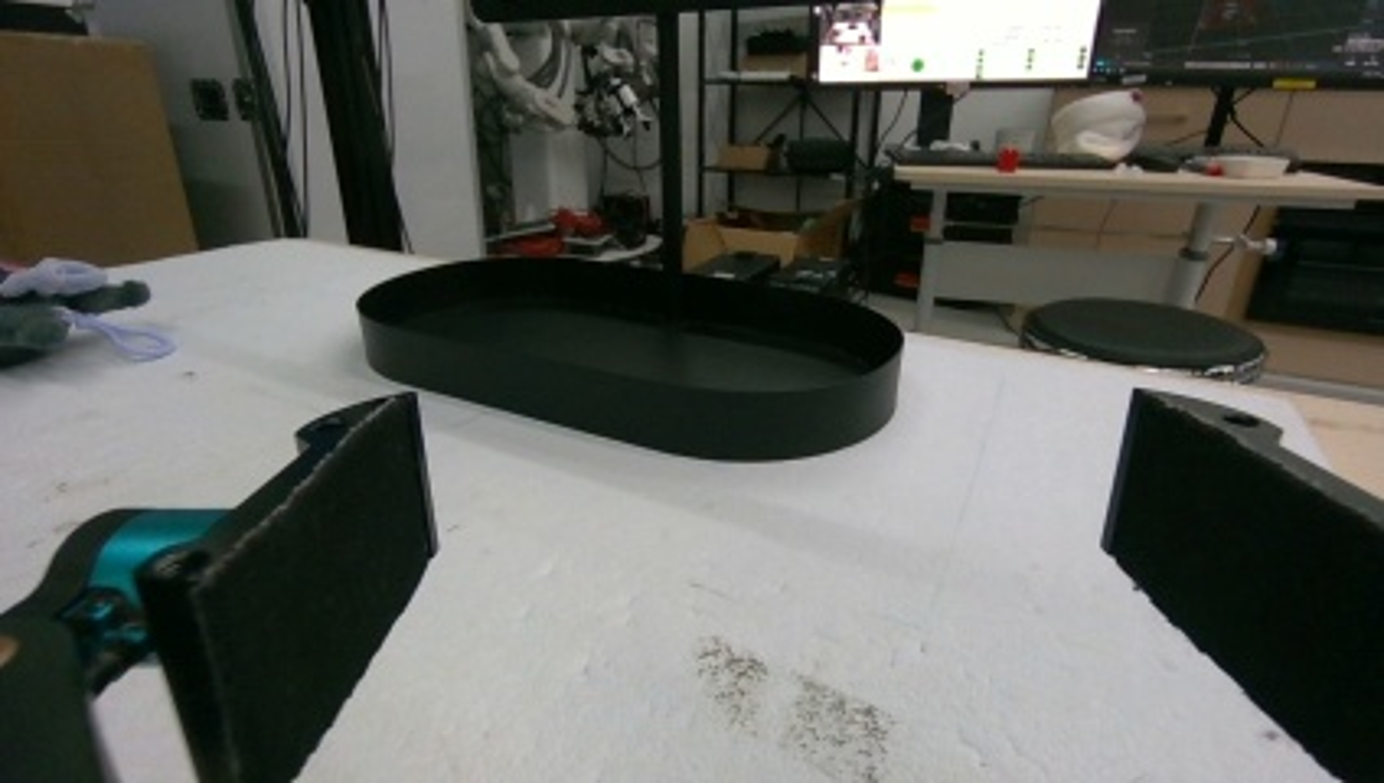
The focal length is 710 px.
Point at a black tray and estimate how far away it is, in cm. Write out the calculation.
Location: (690, 367)
Endpoints: (361, 319), (894, 394)
Span in pixels = sqrt((894 - 361)^2 + (394 - 319)^2) = 538 px
Physical span ≈ 25.5 cm
Distance from the camera = focal length * physical span / span in pixels = 710 * 25.5 / 538 = 33.7 cm
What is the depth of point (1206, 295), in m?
2.022
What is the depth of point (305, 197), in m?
1.500
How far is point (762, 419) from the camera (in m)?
0.272
